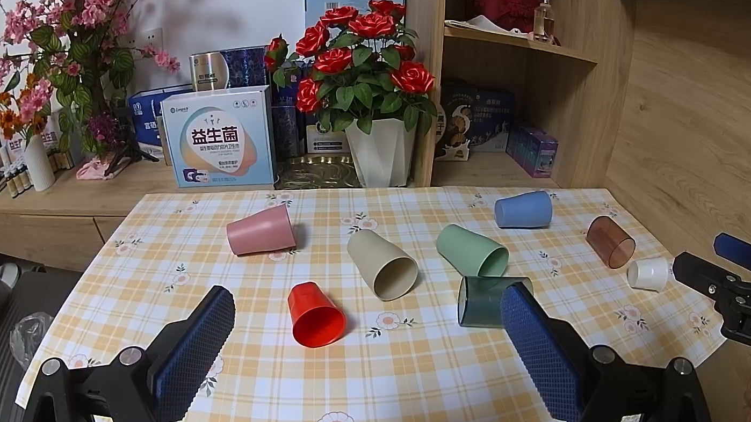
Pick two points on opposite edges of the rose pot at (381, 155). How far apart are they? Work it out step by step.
True span: about 13.5 cm
Opposite edges: (351, 155), (412, 151)
Span in the image = sqrt((412 - 351)^2 + (155 - 151)^2) = 61 px
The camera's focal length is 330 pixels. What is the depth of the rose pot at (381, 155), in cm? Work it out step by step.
Depth = focal length * true span / span in the image = 330 * 13.5 / 61 = 73.0 cm
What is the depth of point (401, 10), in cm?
59.4
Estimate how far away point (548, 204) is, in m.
0.57
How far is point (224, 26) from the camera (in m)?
0.85
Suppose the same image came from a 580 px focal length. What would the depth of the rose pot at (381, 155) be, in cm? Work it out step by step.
Depth = focal length * true span / span in the image = 580 * 13.5 / 61 = 128.4 cm
